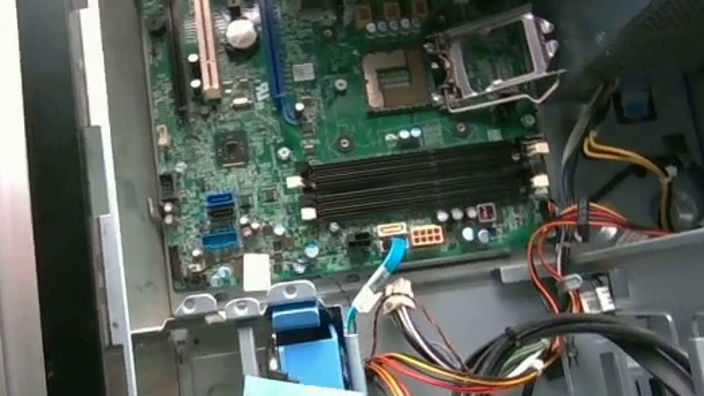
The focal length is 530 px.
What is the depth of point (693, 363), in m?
0.184
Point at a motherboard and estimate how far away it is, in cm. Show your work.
Position in the image: (350, 77)
Opposite edges: (154, 114), (556, 82)
Apparent size = √((556 - 154)² + (114 - 82)²) = 403 px
Real size ≈ 25.1 cm
Depth = focal length × real size / apparent size = 530 × 25.1 / 403 = 33.0 cm
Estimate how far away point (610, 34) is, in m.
0.269
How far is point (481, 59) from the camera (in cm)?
34.2
